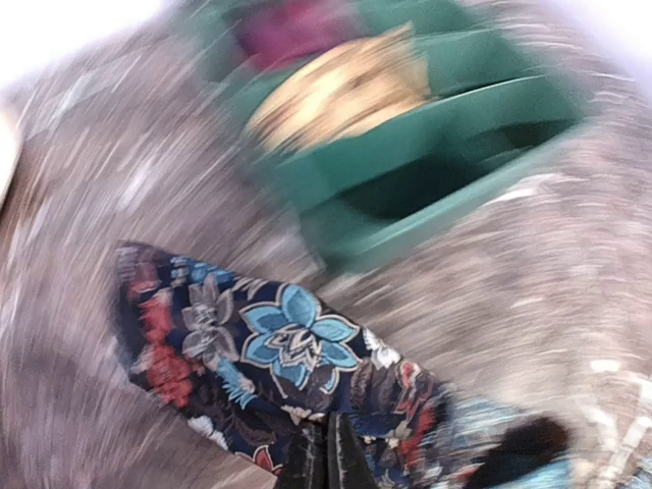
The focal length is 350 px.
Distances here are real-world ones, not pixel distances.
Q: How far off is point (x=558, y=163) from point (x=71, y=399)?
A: 42.4 cm
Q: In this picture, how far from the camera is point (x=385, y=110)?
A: 17.0 cm
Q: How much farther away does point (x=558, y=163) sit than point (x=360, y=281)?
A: 5.7 cm
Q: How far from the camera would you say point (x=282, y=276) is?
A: 20.6 cm
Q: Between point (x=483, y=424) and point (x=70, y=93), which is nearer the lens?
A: Point (x=483, y=424)
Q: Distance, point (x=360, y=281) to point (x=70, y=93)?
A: 32.3 cm
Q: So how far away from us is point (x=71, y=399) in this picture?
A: 16.4 cm
